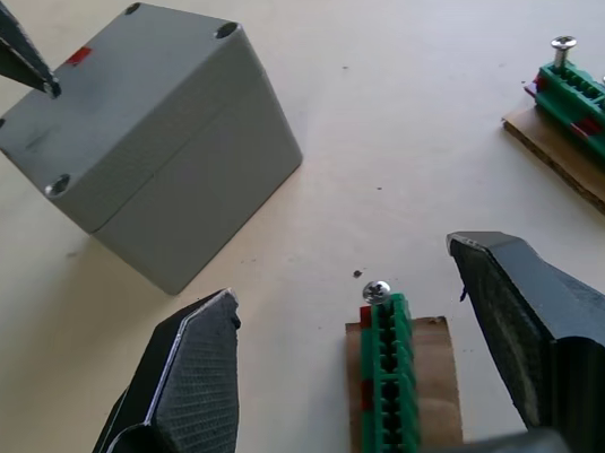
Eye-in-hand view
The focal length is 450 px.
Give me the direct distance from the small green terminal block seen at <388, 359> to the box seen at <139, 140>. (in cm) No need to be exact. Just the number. 10
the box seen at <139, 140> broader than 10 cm no
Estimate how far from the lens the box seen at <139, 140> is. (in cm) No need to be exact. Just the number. 13
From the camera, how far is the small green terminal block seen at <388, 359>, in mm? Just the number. 113
